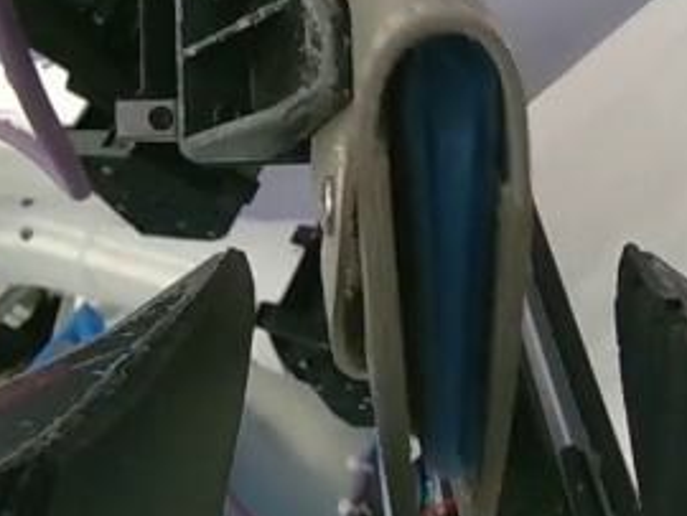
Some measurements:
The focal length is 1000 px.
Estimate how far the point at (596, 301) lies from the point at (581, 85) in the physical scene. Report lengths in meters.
0.196

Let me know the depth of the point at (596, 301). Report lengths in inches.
22.0

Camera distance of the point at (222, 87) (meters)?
0.227

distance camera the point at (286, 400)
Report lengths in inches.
29.7

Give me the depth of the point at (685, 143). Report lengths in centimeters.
57.1

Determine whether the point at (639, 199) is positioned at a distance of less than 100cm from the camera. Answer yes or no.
Yes

